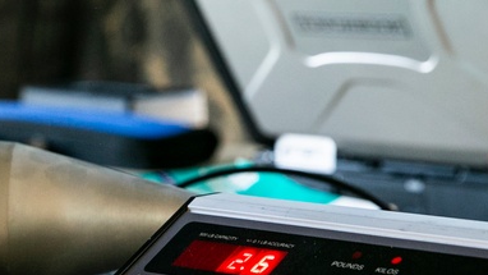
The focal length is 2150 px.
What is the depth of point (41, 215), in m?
0.831
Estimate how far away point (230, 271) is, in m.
0.735
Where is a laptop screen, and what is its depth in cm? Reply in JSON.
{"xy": [377, 3], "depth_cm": 137.6}
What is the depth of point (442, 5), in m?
1.328
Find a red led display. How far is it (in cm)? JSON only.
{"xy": [230, 259], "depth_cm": 74.2}
